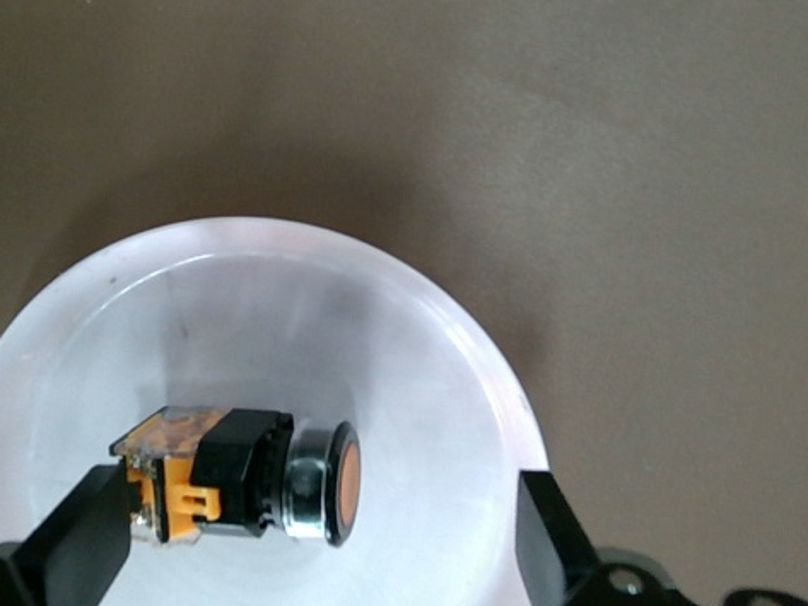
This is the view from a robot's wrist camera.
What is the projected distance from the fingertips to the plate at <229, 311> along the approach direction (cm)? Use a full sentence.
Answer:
The plate at <229, 311> lies ahead of the gripper tips, along the gripper axis, by 5.3 cm.
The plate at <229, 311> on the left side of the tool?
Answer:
Yes.
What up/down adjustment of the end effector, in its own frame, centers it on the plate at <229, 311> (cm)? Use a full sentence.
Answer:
The gripper's vertical error to the plate at <229, 311>, expressed in its own frame, is 3.3 cm up.
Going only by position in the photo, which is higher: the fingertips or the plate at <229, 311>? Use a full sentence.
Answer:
In the photo, the plate at <229, 311> appears higher than the fingertips.
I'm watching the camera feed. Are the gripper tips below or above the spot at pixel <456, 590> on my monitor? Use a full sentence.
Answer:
The gripper tips appear above the spot at pixel <456, 590> in the image.
